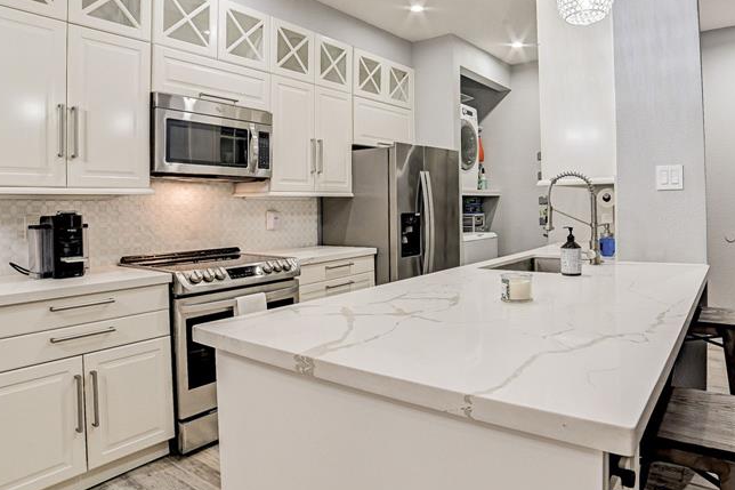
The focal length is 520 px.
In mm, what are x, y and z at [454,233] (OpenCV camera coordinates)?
(767, -110, 4471)

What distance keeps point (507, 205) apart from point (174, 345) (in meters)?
3.90

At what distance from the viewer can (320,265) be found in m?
3.48

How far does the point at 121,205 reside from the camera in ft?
9.98

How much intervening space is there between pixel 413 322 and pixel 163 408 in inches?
72.3

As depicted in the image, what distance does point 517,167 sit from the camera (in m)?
5.48

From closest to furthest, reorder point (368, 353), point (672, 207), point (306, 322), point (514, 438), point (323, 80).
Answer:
point (514, 438), point (368, 353), point (306, 322), point (672, 207), point (323, 80)

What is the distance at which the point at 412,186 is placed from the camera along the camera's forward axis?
400 centimetres

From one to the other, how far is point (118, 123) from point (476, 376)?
244 centimetres

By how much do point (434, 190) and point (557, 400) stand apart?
3.52 metres

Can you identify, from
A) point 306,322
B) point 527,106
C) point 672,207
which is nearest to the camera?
point 306,322

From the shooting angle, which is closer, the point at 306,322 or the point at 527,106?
the point at 306,322

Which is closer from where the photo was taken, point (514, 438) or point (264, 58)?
point (514, 438)

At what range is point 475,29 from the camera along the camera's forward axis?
4335 millimetres

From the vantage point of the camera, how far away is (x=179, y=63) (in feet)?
9.57

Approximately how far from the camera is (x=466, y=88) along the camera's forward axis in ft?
18.4

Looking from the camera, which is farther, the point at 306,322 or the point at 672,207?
the point at 672,207

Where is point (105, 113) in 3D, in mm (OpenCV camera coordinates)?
(-1283, -659, 2643)

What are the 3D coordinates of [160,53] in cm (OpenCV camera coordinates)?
(-111, -104, 283)

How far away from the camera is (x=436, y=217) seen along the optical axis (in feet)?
13.9

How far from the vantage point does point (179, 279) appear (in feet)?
8.75

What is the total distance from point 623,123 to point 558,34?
637 mm

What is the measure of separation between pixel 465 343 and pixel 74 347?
6.24 ft
